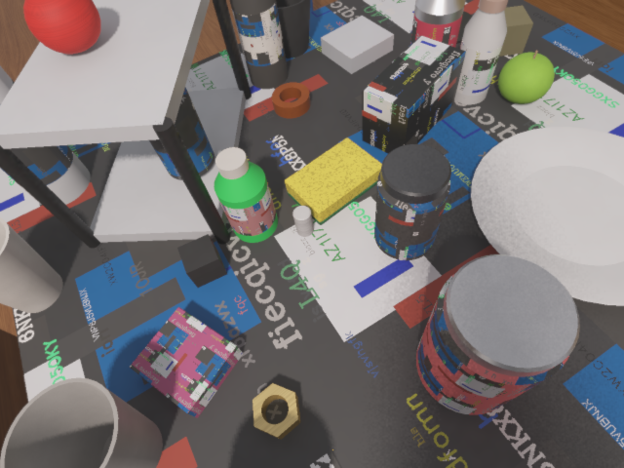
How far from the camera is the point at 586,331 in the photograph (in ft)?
1.270

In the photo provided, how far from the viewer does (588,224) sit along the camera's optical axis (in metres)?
0.442

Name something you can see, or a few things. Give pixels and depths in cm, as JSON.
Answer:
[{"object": "cup", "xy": [4, 275], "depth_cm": 38.5}, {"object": "plate", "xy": [595, 214], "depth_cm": 44.8}, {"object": "cylinder", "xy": [303, 220], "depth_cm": 44.3}, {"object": "box", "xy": [357, 44], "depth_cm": 61.3}]

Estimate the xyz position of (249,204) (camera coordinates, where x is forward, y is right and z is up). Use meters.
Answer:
(0.415, -0.065, 0.030)

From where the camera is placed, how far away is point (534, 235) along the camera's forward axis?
441mm

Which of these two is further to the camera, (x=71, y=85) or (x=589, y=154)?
(x=589, y=154)

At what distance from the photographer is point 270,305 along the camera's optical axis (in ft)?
1.414

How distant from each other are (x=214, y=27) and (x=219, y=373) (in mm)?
1955

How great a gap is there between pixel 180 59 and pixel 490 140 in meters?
0.382

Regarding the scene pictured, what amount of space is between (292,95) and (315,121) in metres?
0.062

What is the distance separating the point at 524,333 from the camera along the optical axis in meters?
0.250

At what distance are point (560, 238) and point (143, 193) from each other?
48.5cm

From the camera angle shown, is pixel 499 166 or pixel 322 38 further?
pixel 322 38

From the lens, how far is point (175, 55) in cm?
38.2

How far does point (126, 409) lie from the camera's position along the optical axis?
1.009ft

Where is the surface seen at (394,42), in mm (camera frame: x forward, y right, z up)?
(652, 130, 306)

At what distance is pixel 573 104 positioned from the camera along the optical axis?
54.2 centimetres
